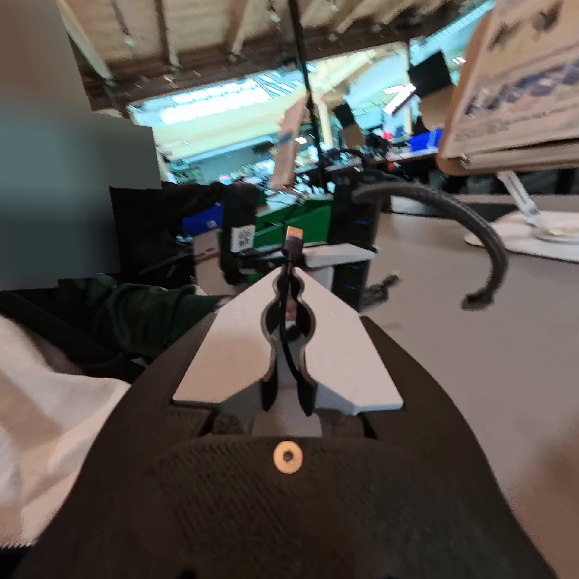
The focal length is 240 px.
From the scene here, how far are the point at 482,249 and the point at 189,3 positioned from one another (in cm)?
572.9

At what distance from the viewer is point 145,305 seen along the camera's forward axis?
0.35 meters

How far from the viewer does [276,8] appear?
437.1cm

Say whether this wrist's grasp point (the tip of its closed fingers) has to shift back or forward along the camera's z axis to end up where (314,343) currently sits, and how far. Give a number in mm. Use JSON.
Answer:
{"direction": "back", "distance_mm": 71}

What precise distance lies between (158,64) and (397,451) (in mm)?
7082

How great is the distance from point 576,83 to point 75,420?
24.15 inches

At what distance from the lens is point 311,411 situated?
0.255ft

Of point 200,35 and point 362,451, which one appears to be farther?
point 200,35

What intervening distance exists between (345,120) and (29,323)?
308.5 centimetres

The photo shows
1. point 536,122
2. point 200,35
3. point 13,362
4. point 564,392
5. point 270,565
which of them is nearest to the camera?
point 270,565

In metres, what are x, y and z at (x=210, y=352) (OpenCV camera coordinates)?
(-0.025, 0.020, 0.078)

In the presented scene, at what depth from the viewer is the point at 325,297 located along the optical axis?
0.10 metres

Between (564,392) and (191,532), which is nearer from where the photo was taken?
(191,532)

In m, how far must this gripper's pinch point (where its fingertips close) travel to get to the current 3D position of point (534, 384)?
0.22

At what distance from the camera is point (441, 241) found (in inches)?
18.43

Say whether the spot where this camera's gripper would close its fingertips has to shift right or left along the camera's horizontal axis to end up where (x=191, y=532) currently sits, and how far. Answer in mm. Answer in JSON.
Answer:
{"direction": "left", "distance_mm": 16}

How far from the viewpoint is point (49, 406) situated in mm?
218

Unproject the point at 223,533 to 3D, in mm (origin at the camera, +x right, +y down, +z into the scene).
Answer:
(-11, 41, 40)

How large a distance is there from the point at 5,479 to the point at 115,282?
0.947 ft

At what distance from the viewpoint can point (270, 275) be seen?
119 millimetres

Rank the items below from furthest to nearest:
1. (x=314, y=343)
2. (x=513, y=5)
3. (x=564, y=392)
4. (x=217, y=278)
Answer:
(x=217, y=278), (x=513, y=5), (x=564, y=392), (x=314, y=343)

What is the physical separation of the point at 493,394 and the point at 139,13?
5860mm

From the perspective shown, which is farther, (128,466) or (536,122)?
(536,122)

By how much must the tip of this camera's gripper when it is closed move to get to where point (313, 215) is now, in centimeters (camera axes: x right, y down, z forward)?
(5.1, -14.7, 37.6)

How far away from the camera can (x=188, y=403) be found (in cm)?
6.4

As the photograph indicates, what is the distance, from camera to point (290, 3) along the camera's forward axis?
4.427 ft

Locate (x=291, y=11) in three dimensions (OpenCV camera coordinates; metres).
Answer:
(0.009, -1.565, 1.370)
